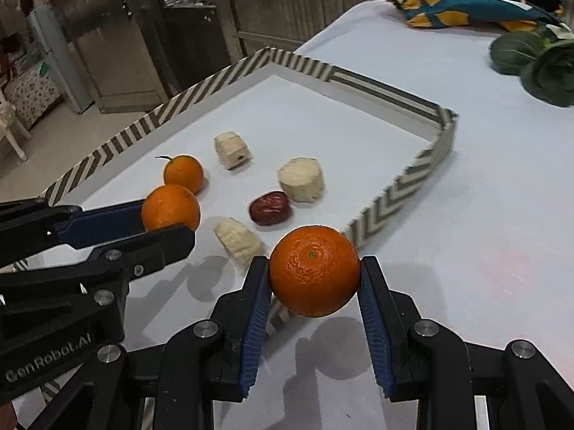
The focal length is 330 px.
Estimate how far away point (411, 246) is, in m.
0.192
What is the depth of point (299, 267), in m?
0.107
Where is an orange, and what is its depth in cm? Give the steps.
Pixel: (316, 273)
Edges: (269, 271), (360, 271)
Size in the image = 360 - 269 = 91 px
Actual size ≈ 3.2 cm
Depth = focal length × actual size / size in the image = 330 × 3.2 / 91 = 11.6 cm
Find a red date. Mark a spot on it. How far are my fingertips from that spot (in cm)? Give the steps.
Where the fingertips would meet: pixel (310, 275), depth ≈ 12.9 cm
Red date: pixel (272, 209), depth ≈ 20.5 cm
Ahead = object depth - fingertip depth = 20.5 - 12.9 = 7.6 cm
Right of the fingertips ≈ -2.4 cm
Down from the fingertips ≈ -2.1 cm
Straight-line distance = √(ahead² + right² + down²) = √(7.6² + (-2.4)² + (-2.1)²) = 8.2 cm
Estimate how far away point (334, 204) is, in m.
0.223
